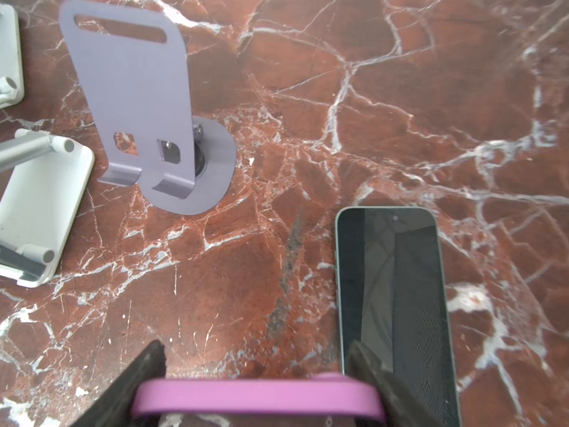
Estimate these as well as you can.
Q1. What is the depth value of the counter at column 438, row 93? Answer in a sentence.
A1. Relative to the camera, the counter at column 438, row 93 sits at a depth of 22.6 cm.

Q2. What is the depth value of the flat phone at column 394, row 295? Answer in a sentence.
A2. Relative to the camera, the flat phone at column 394, row 295 sits at a depth of 18.1 cm.

Q3. What is the depth value of the spot at column 160, row 399? Answer in a sentence.
A3. Relative to the camera, the spot at column 160, row 399 sits at a depth of 6.0 cm.

